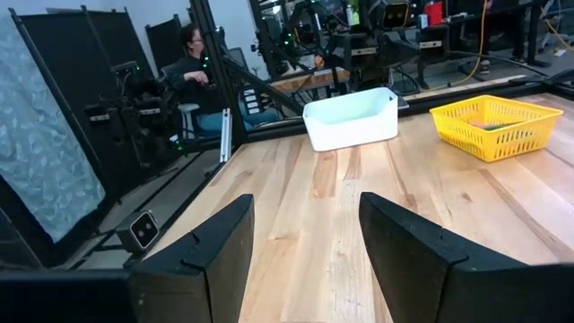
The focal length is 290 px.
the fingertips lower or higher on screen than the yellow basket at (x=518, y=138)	lower
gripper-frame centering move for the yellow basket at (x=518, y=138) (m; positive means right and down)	(0.322, 0.062)
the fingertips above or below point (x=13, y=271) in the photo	above
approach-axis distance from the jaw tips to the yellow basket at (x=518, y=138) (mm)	302
